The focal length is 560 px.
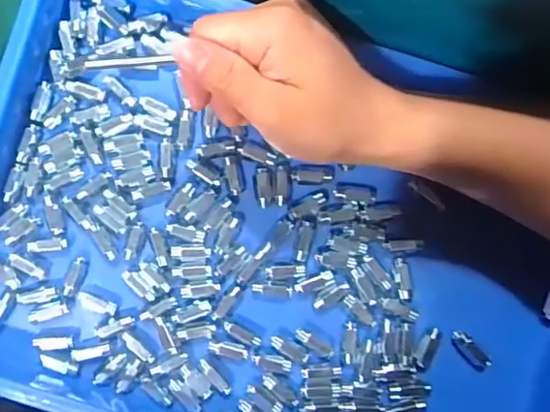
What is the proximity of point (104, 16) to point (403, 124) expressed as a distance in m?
0.217

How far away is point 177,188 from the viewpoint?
0.391 meters

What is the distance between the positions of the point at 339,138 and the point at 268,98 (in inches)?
1.68

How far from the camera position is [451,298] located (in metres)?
0.415

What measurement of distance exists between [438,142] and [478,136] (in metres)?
0.023

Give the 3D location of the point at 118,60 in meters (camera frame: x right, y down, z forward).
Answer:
(-0.110, -0.103, 0.385)

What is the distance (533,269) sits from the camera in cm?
40.6

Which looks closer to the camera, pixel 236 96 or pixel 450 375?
pixel 236 96

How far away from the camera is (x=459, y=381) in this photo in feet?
1.344

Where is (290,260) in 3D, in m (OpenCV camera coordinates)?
(0.010, 0.038, 0.401)

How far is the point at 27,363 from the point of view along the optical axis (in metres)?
0.374

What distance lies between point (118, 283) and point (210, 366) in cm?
8.7

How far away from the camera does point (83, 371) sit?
383 millimetres

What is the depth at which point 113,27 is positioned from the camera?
0.381 meters

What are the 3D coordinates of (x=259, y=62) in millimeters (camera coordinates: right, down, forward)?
(-8, -74, 288)

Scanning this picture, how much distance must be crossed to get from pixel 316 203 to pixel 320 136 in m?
0.107

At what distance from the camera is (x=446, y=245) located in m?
0.411

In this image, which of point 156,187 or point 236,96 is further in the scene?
point 156,187

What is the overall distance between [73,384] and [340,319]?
189 mm

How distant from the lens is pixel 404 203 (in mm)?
402
